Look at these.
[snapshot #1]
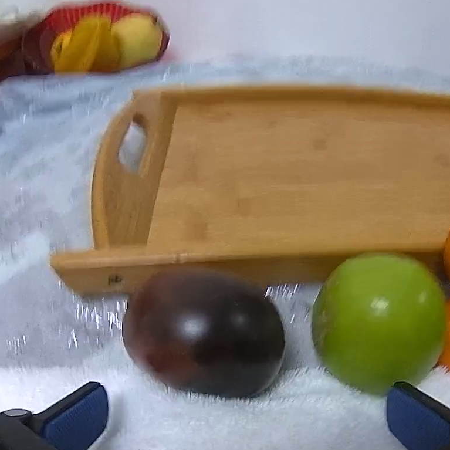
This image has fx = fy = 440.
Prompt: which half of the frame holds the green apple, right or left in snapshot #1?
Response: right

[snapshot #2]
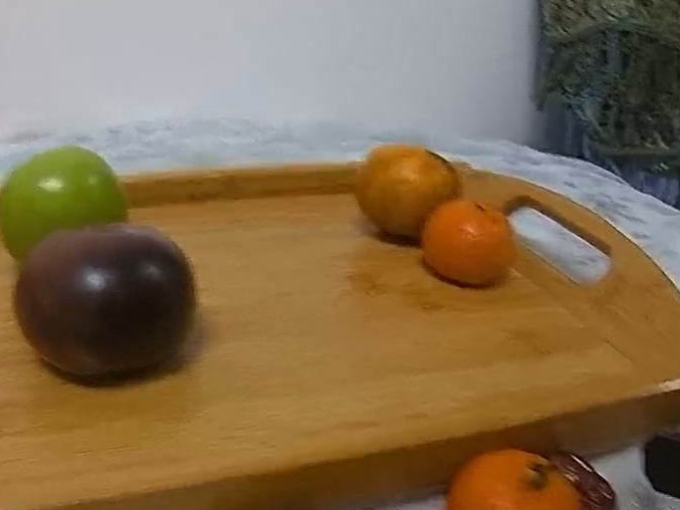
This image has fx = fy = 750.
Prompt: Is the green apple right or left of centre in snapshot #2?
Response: left

